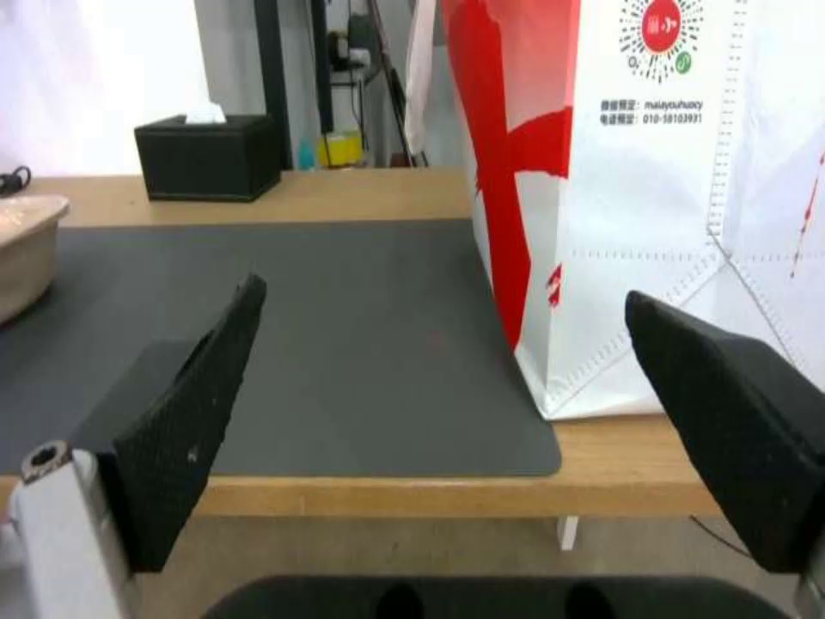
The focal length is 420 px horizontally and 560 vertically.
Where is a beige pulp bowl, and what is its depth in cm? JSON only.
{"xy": [27, 230], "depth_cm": 38.5}
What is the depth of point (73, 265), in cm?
50.7
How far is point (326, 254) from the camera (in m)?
0.534
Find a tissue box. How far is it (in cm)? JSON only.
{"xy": [228, 162], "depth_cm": 67.8}
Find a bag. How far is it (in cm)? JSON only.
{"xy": [645, 134], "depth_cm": 23.2}
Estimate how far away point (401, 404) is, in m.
0.315
